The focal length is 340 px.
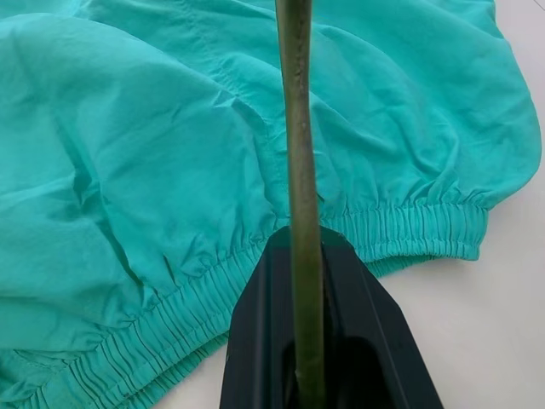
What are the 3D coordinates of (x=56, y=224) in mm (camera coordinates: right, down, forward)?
(-69, 7, 107)

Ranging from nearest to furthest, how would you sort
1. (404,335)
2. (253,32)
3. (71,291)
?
(404,335), (71,291), (253,32)

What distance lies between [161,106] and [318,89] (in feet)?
0.21

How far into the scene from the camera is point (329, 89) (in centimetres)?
13.9

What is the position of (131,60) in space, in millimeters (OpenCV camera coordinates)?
(-48, -50, 117)

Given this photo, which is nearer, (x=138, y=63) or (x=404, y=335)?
(x=404, y=335)

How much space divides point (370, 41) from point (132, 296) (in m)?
0.15

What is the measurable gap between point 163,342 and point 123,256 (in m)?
0.03

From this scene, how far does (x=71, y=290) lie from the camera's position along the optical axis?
0.327ft

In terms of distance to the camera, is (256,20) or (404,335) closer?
(404,335)

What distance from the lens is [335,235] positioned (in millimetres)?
77

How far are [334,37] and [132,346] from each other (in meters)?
0.15

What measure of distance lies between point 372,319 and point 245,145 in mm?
77

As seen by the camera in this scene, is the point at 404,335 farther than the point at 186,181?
No

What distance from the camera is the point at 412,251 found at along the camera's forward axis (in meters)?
0.12

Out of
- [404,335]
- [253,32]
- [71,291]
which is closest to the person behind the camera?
[404,335]

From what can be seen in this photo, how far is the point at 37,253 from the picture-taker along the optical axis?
104 millimetres

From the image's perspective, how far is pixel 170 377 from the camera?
0.11m

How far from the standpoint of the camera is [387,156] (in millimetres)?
135

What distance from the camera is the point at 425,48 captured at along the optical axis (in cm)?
15.3

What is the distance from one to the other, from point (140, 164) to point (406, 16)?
13.7 centimetres

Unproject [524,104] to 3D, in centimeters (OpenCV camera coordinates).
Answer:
(11.0, -4.3, 14.3)

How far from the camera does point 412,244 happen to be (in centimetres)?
12.6
